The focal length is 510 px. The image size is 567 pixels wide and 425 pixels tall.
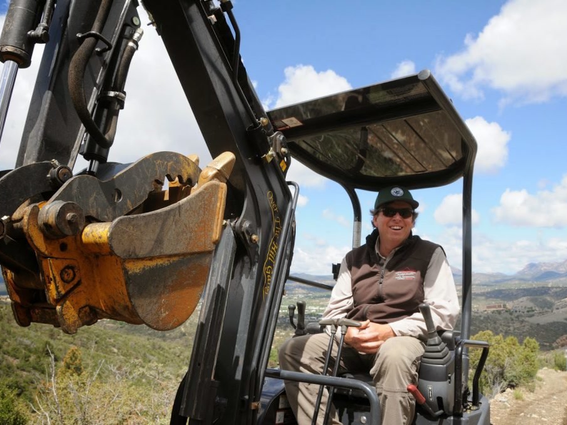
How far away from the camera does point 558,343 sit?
62.7 m

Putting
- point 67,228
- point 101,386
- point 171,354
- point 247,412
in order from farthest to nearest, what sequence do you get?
point 171,354
point 101,386
point 247,412
point 67,228

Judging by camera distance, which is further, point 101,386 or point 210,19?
point 101,386

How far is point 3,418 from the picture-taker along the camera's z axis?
50.7ft

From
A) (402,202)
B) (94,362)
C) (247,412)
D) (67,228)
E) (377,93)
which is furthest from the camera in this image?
(94,362)

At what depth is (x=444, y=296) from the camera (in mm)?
3282

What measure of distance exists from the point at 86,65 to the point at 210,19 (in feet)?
2.28

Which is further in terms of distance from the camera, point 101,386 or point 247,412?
point 101,386

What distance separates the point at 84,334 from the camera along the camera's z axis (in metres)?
34.4

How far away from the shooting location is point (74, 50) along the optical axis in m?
2.11

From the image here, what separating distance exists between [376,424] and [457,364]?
0.92 m

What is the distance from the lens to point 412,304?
10.8 ft

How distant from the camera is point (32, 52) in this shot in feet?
6.44

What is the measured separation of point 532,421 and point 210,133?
56.0 feet

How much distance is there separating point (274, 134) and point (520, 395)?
24.2 metres

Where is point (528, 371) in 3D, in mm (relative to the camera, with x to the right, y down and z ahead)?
(14066, 9134, 29329)

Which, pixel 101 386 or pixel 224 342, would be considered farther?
pixel 101 386

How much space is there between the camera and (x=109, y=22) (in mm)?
2184

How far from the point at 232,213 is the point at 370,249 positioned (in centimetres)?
145

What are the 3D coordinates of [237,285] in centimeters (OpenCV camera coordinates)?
(-24, 38, 261)

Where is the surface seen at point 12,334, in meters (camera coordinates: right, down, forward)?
(-17.05, 7.66, 31.68)

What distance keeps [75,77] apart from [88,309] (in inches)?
34.6

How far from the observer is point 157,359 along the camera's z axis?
29.8 meters
